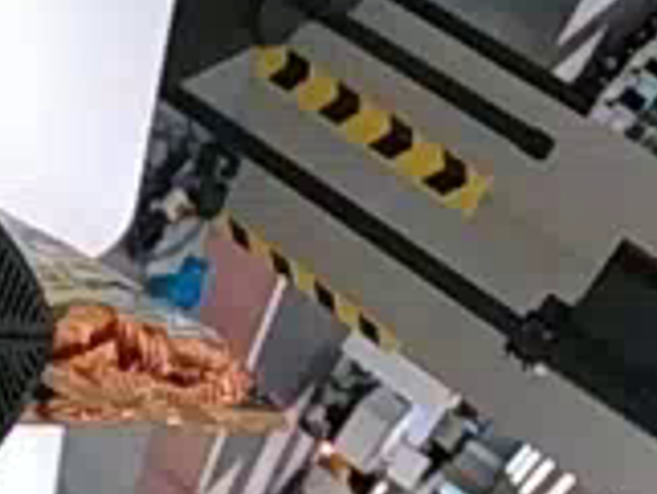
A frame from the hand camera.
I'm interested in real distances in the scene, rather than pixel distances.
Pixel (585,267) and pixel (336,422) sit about sixteen feet from each other.
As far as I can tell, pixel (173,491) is seventeen feet from the camera.
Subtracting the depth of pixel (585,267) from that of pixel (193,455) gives eight feet.
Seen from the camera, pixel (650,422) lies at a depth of five feet.
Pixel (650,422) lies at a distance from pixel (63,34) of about four feet.
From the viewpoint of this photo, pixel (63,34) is two feet away.
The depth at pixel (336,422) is twenty-four feet.
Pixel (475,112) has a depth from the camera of eight feet.
